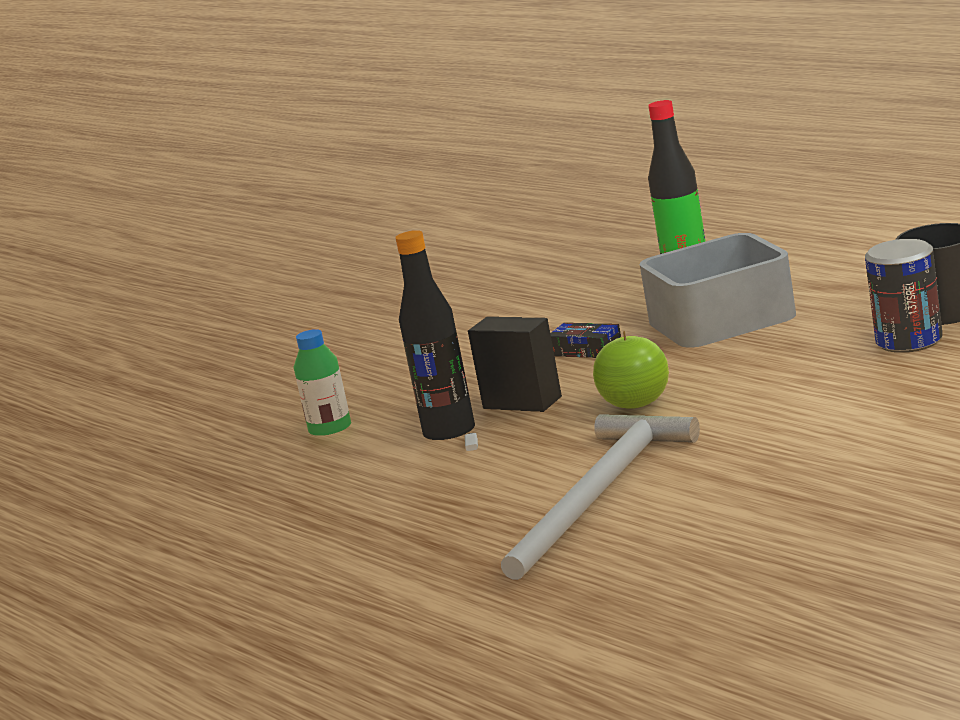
Operator: Find the depth of pixel (x=278, y=199).
1: 3.38 m 2: 5.89 m
Robot: 1
Operator: Check whether the distance from the camera to pixel (x=475, y=336) exceeds 3 m.
1: Yes 2: No
Robot: 2
Operator: What distance separates the box at (x=515, y=363) from the camera?
1: 2.27 m 2: 4.76 m
Robot: 1
Operator: How far into the scene is the hammer at (x=597, y=480), counting from the camera?
1: 7.43 m 2: 3.88 m 3: 2.03 m 4: 14.21 m
Robot: 3
